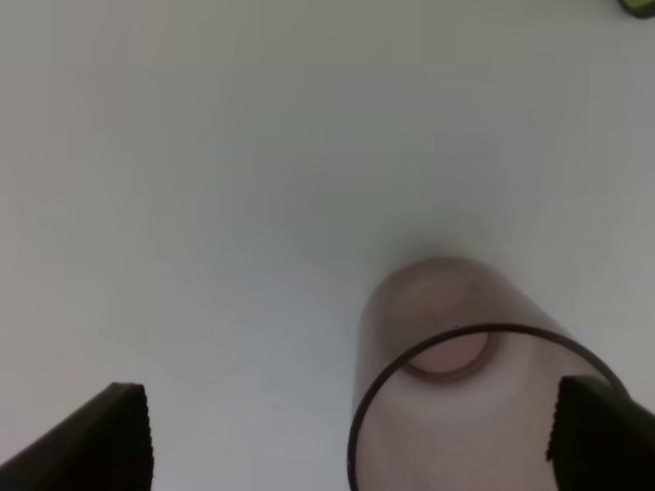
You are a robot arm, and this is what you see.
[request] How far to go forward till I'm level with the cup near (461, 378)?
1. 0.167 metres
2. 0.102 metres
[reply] 2. 0.102 metres
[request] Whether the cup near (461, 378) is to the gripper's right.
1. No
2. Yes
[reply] 2. Yes
